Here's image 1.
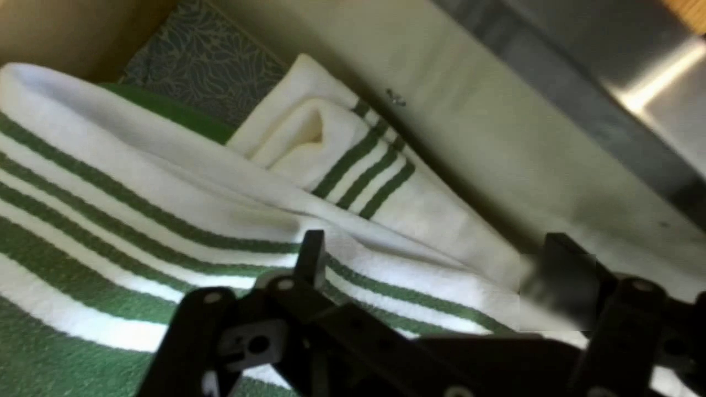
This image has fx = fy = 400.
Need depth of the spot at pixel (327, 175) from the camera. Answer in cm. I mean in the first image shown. 17.3 cm
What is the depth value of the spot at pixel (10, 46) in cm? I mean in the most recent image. 16.6 cm
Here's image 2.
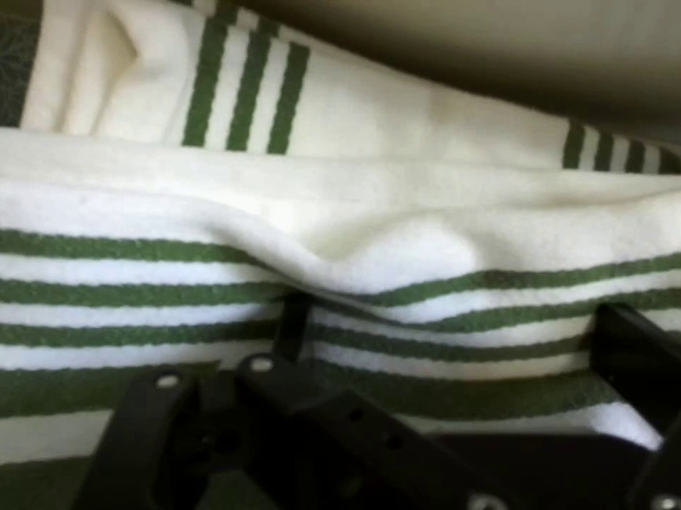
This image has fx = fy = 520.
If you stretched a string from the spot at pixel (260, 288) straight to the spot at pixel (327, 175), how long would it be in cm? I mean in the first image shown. 6.8 cm
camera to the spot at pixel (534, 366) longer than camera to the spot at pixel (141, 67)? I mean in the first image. No
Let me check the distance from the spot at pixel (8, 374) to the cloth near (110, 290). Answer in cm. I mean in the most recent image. 3.2 cm
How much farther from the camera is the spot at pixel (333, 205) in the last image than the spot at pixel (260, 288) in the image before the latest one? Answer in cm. 2.2 cm
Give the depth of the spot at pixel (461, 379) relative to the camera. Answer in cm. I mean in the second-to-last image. 7.3 cm
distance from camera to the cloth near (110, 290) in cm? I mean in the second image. 13.2 cm
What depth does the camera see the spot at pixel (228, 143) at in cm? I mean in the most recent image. 15.1 cm
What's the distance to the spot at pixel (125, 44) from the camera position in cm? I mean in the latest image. 13.6 cm
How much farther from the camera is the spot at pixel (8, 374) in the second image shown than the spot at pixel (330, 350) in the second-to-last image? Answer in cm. 3.9 cm
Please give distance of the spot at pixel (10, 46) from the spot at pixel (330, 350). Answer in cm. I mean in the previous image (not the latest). 18.3 cm
